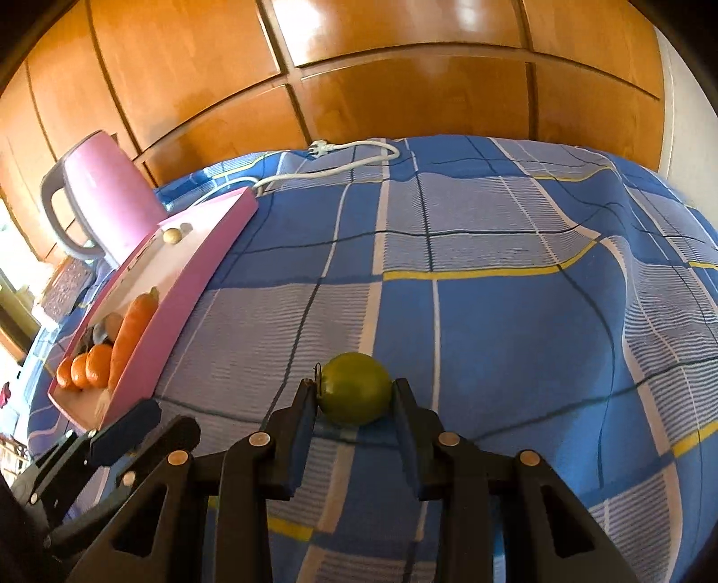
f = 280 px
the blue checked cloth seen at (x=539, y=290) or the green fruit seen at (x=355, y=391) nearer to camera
The green fruit.

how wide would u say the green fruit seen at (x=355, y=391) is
1 inch.

